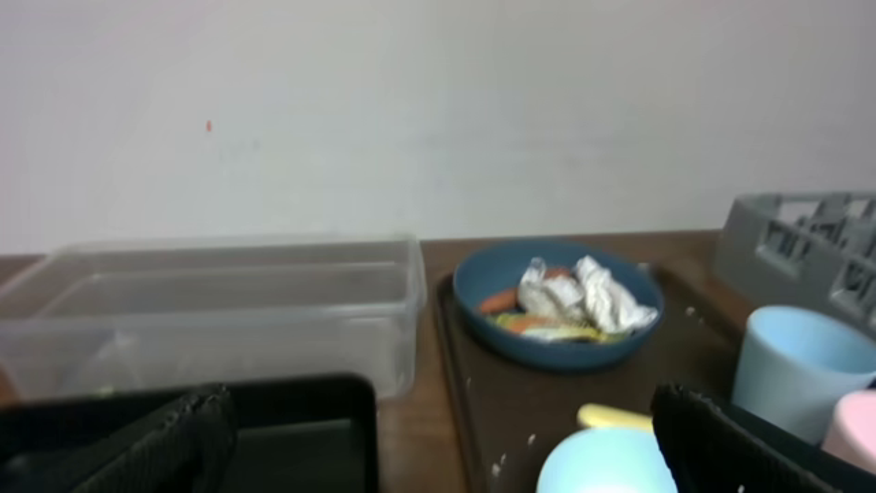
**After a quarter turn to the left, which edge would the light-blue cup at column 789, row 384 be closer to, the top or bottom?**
Top

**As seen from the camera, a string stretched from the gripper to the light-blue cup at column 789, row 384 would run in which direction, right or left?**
Right

